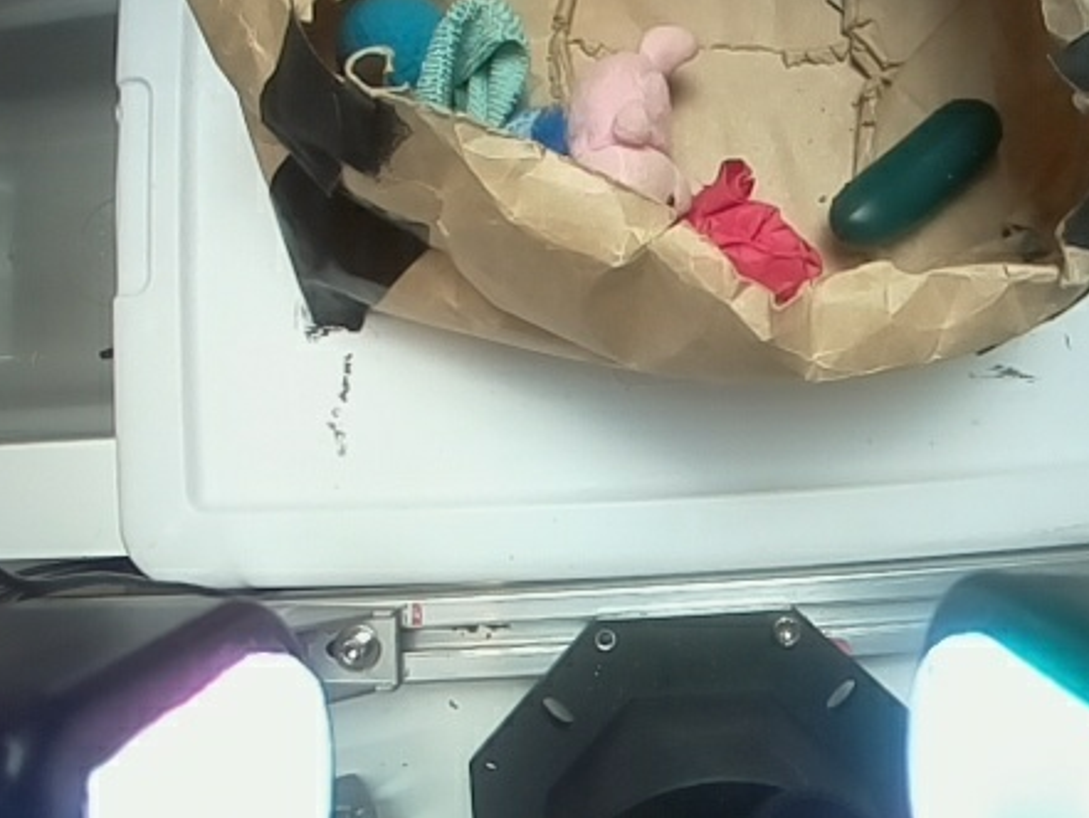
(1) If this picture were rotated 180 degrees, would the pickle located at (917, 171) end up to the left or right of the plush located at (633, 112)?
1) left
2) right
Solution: 1) left
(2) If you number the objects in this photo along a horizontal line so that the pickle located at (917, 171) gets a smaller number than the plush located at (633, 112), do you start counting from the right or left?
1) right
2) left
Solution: 1) right
